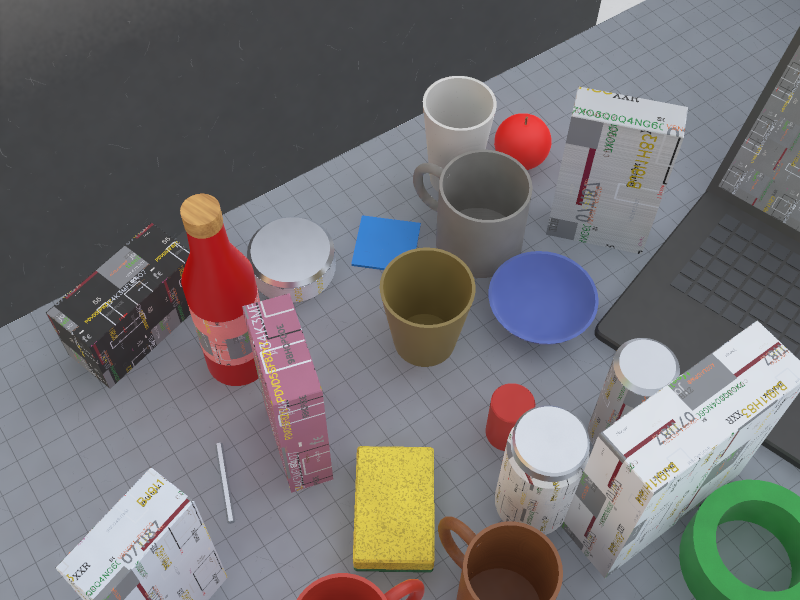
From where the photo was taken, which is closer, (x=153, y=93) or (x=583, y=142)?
(x=583, y=142)

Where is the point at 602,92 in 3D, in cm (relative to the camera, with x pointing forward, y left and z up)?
(91.4, -18.0, 18.5)

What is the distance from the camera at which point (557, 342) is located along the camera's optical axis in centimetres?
94.8

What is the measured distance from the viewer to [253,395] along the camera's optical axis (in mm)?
949

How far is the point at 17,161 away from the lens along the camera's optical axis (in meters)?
1.162

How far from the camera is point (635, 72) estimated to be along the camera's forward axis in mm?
1172

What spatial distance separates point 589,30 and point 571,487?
62.7cm

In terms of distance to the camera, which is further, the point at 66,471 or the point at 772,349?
the point at 66,471

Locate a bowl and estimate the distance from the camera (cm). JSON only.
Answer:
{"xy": [543, 297], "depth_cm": 100.4}

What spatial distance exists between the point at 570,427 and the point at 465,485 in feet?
0.498

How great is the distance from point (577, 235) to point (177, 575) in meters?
0.517

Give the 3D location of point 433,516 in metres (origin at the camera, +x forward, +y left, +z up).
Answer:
(0.861, -0.028, -0.182)

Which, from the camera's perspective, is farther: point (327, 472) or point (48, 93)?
point (48, 93)

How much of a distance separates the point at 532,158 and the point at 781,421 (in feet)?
1.165

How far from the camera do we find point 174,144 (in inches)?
50.82

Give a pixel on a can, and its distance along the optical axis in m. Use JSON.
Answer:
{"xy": [292, 258], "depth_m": 0.989}

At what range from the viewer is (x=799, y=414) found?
3.049ft

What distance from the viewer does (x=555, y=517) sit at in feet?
2.764

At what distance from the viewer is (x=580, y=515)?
832mm
